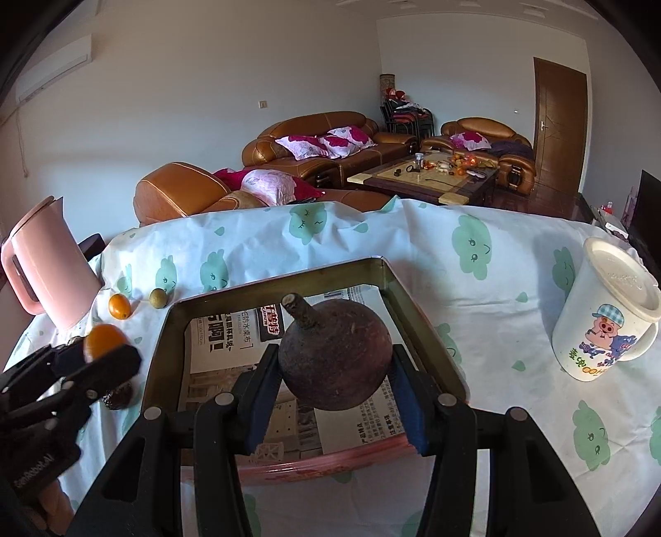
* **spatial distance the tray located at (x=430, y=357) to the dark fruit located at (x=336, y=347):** 97 millimetres
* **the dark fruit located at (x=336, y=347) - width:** 46 millimetres
